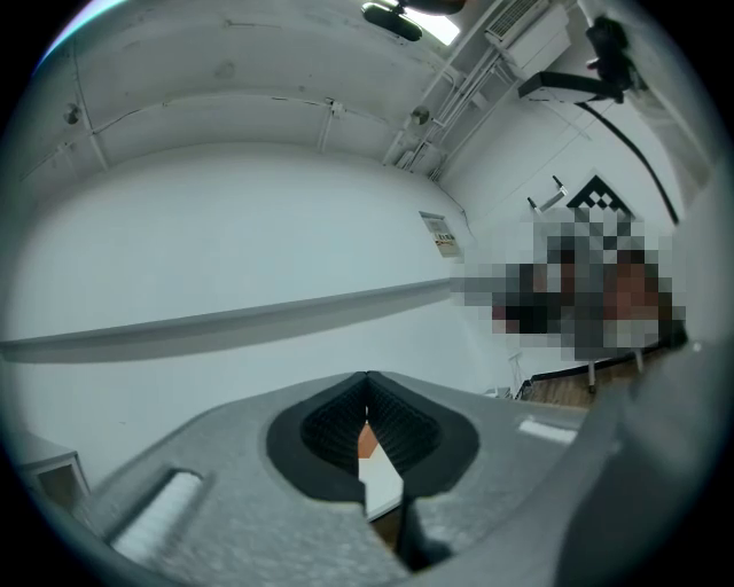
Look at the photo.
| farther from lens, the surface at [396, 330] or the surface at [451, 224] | The surface at [451, 224]. |
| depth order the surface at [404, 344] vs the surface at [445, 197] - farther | The surface at [445, 197]. |
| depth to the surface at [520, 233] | 158cm. |
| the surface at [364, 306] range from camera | 113cm. |
